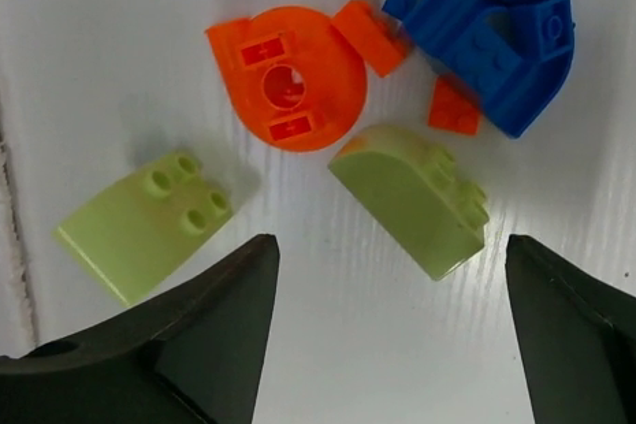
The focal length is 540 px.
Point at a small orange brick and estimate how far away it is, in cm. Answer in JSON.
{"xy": [452, 111], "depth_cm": 17.1}
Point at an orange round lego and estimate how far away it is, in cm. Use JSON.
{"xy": [294, 75], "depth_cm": 17.4}
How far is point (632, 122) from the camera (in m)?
0.167
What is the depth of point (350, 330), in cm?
20.4
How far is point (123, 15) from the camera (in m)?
0.176
